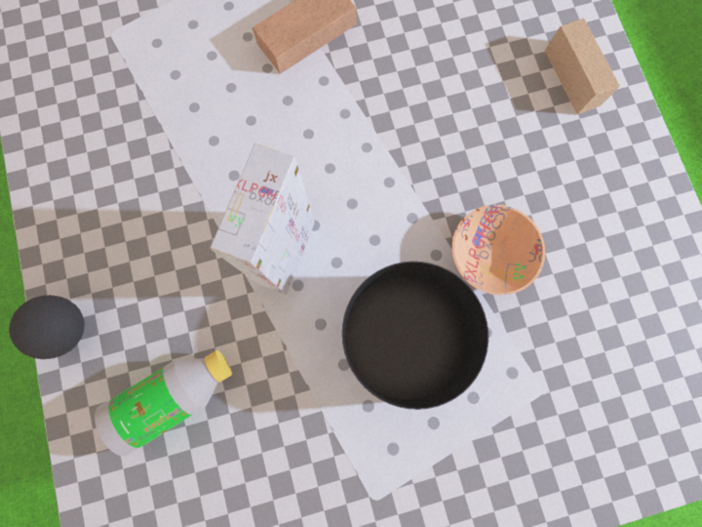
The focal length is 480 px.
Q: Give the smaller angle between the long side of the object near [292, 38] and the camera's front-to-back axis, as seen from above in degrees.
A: 56°
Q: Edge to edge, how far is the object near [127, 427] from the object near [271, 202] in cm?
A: 8.1 cm
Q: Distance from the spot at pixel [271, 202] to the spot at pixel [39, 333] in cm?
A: 29.1 cm
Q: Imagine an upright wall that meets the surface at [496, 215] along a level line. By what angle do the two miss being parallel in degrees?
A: 42°
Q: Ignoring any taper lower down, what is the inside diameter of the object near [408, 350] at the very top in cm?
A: 13.4 cm
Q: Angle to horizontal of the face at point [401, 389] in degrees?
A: 0°
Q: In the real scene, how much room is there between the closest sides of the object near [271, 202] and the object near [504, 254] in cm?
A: 15.5 cm
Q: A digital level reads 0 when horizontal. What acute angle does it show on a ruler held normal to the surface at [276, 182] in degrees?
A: 90°
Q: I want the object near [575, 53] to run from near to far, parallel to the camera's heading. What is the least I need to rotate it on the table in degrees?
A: 19°
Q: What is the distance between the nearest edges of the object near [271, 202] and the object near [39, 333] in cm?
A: 18.5 cm
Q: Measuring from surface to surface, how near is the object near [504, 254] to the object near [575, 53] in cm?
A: 15.7 cm
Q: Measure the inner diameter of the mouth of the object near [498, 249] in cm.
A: 9.5 cm
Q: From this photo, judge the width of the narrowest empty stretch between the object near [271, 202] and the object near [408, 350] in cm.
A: 7.2 cm
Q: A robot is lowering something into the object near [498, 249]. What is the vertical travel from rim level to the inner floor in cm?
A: 2.9 cm
